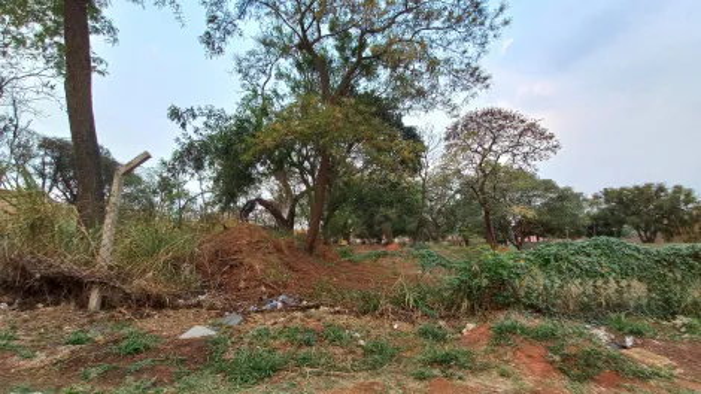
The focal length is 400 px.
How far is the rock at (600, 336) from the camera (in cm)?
389.8
